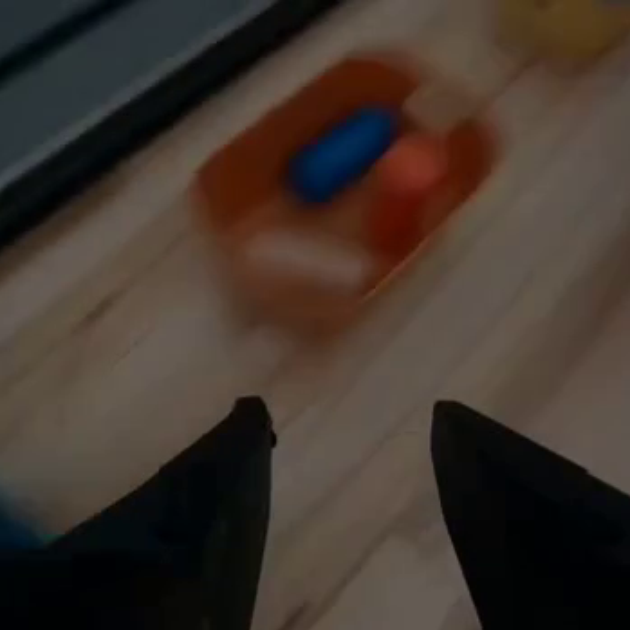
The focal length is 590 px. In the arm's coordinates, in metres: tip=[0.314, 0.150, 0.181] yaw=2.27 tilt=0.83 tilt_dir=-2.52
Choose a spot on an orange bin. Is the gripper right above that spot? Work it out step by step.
Orange bin: pixel (250, 201)
Going straight down, the gripper lands at: (295, 552)
Offset right in the image ≈ -0.029 m
Offset up in the image ≈ 0.178 m
Image right, in the arm's axes = (cos(yaw), sin(yaw)) = (cos(2.27), sin(2.27)) = (-0.644, 0.765)
Image up, in the arm's axes = (-sin(yaw), cos(yaw)) = (-0.765, -0.644)
Move = offset right · image right + offset up · image up = -0.029 · (-0.644, 0.765) + 0.178 · (-0.765, -0.644) = (-0.117, -0.137) m
New position = tip + move = (0.314, 0.150) + (-0.117, -0.137) = (0.197, 0.013) m
Distance to move = √((-0.117)² + (-0.137)²) = 0.180 m
Lined up (within 0.02 m)? 0.180 ≥ 0.02, so no
